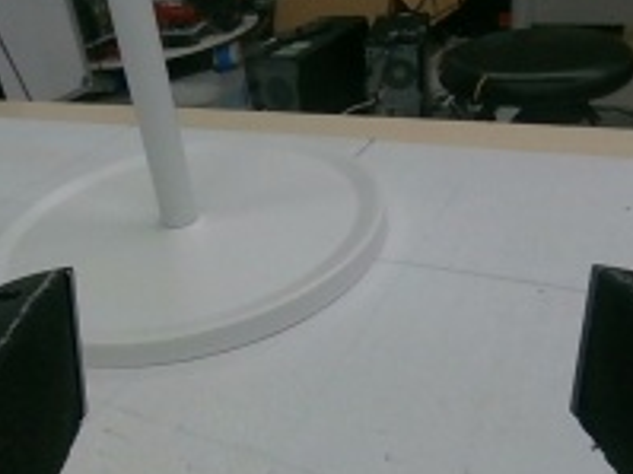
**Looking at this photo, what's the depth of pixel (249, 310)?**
about 10.8 inches

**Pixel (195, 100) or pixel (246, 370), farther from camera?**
pixel (195, 100)

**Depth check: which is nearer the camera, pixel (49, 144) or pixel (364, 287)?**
pixel (364, 287)

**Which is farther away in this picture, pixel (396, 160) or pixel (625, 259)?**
pixel (396, 160)

